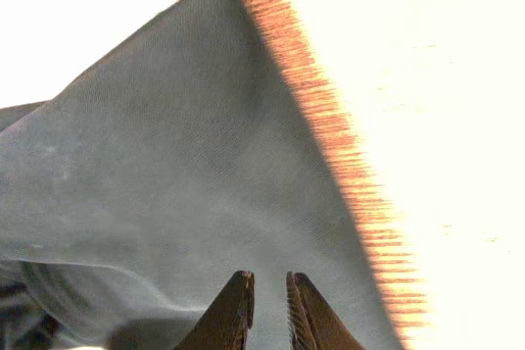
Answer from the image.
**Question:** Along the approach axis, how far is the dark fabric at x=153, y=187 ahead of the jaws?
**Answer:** About 2.7 inches

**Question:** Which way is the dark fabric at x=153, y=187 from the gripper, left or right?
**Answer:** Left

